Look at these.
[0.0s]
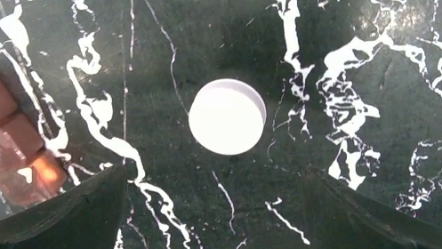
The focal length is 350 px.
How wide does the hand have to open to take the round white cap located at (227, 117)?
38 millimeters
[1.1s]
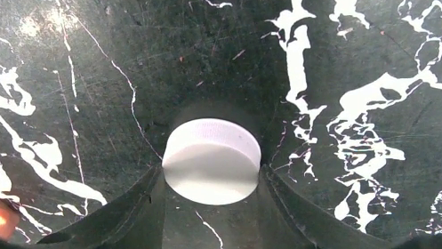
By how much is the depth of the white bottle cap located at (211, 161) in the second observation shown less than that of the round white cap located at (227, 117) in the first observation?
43 millimeters
